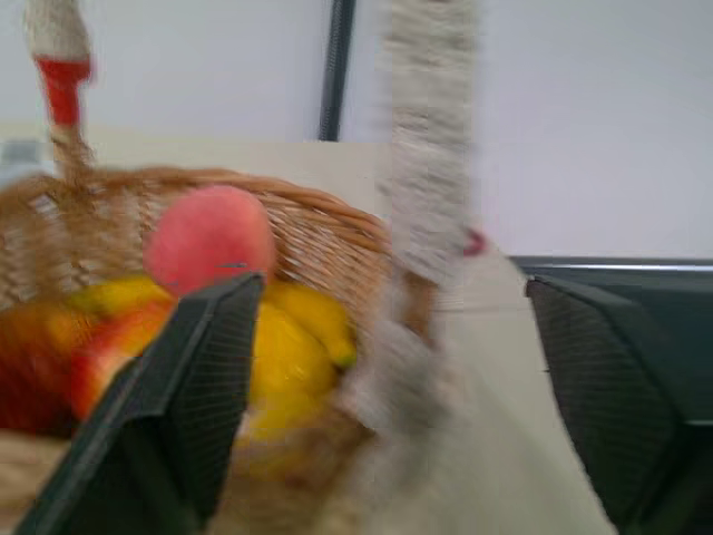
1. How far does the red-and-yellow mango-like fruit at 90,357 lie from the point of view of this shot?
~0.194 meters.
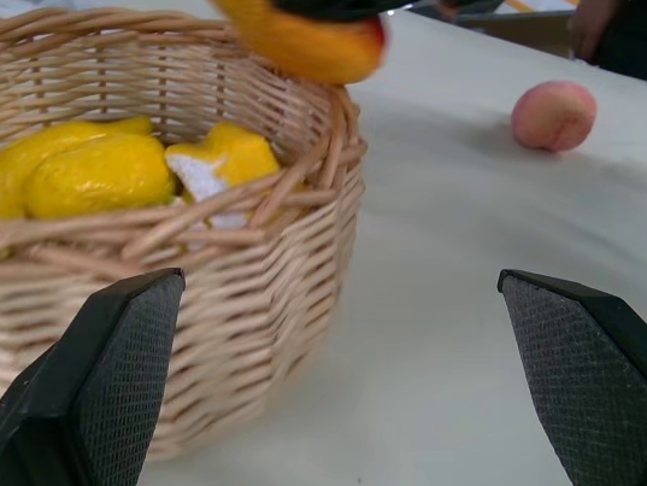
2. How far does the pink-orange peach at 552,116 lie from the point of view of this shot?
~0.400 meters.
